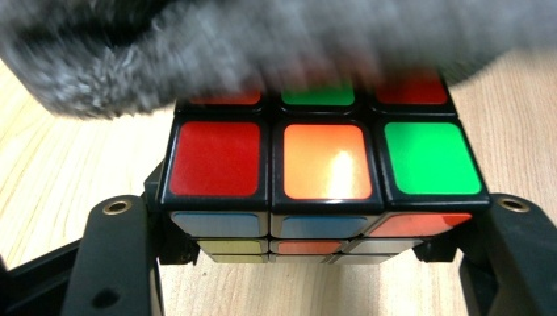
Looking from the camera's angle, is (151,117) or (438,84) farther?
(151,117)

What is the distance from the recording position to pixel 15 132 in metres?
0.199

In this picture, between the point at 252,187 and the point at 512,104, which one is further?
the point at 512,104

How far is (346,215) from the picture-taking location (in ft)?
0.202

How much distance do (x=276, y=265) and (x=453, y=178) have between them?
10.4 centimetres

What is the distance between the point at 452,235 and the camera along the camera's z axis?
0.079 meters

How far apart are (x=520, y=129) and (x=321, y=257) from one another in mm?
151

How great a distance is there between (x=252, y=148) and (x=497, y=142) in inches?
6.46

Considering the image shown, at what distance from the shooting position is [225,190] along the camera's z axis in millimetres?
61

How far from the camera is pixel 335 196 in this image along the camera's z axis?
0.200 feet

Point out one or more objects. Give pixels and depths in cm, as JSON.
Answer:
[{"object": "multicoloured plastic puzzle cube", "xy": [325, 163], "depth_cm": 6.4}]

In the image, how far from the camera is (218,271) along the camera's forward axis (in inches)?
5.75

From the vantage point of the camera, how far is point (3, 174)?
0.184 metres

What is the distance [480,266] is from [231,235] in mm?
62

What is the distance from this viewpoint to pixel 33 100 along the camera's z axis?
21.0cm

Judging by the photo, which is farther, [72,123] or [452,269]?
[72,123]

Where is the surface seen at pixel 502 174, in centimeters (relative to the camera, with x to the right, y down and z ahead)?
(12.2, 0.9, 15.5)

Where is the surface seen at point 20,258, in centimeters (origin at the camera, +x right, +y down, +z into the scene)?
(-14.4, 5.6, 15.8)
